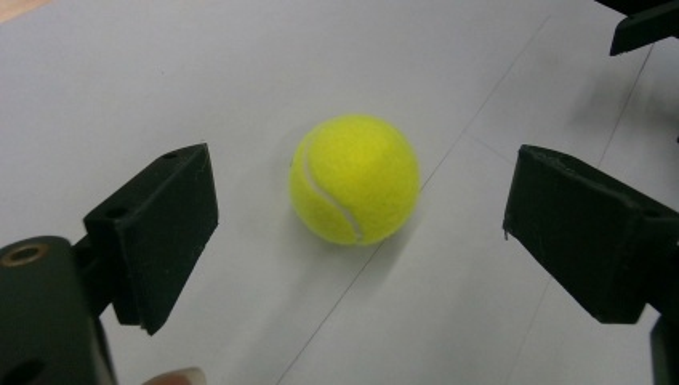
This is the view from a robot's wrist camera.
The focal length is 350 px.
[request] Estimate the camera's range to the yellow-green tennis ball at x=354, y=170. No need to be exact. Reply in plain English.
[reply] From the viewpoint of this photo, the yellow-green tennis ball at x=354, y=170 is 0.15 metres away.
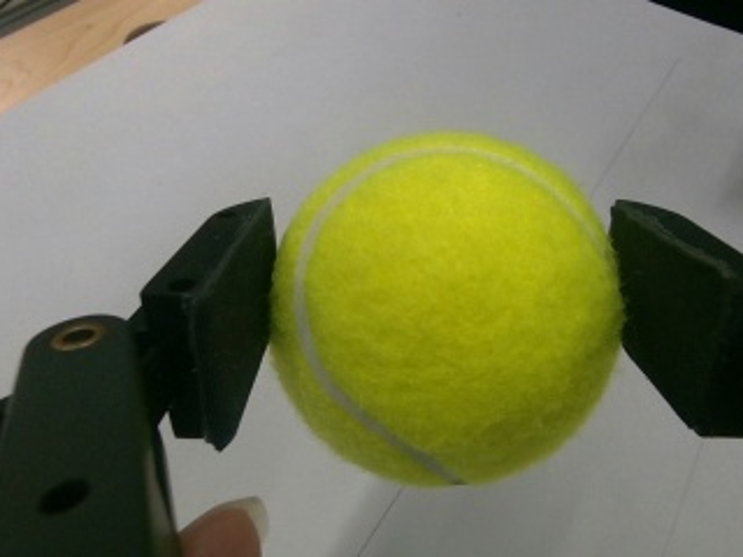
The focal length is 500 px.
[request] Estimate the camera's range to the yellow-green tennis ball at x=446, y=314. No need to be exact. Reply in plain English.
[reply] From the viewpoint of this photo, the yellow-green tennis ball at x=446, y=314 is 0.08 metres away.
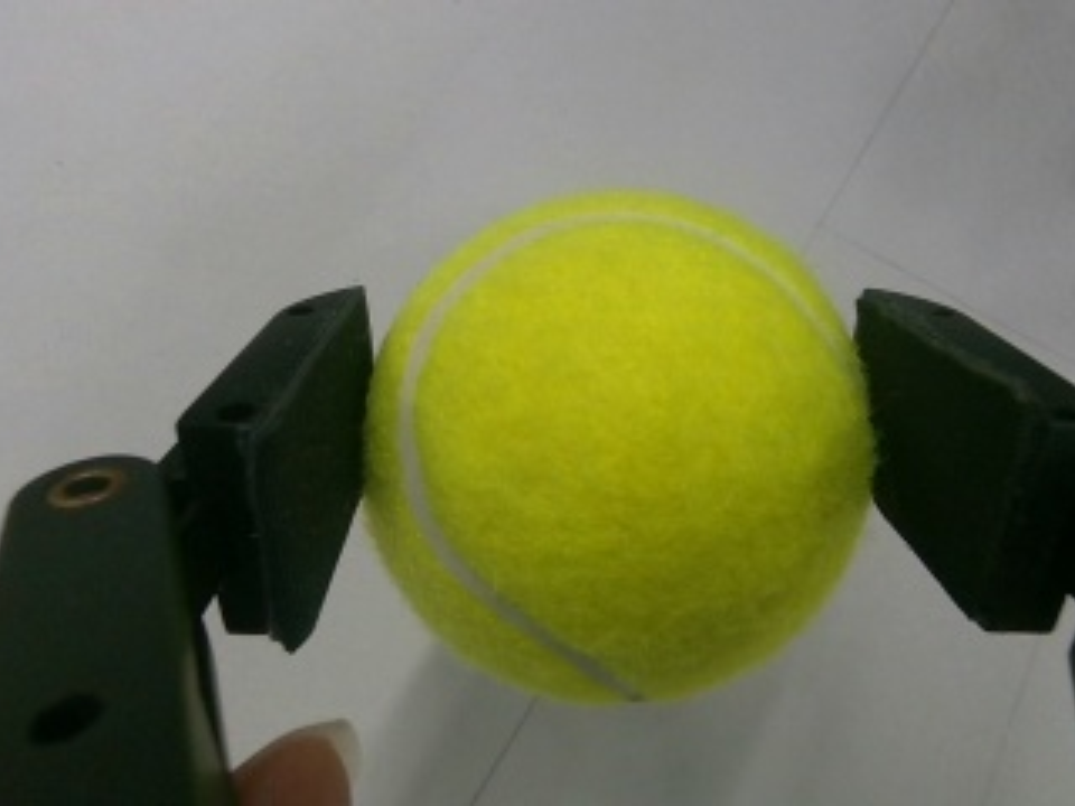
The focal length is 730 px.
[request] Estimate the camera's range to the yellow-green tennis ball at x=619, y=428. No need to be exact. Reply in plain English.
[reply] From the viewpoint of this photo, the yellow-green tennis ball at x=619, y=428 is 0.08 metres away.
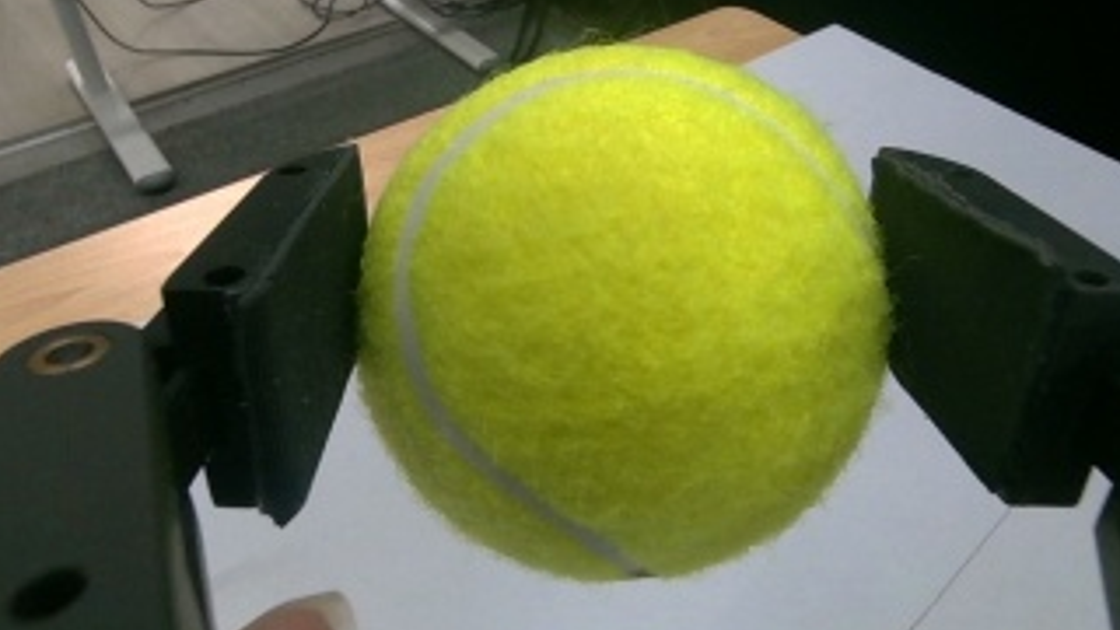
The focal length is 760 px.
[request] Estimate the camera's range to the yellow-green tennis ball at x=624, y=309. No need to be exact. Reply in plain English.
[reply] From the viewpoint of this photo, the yellow-green tennis ball at x=624, y=309 is 0.08 metres away.
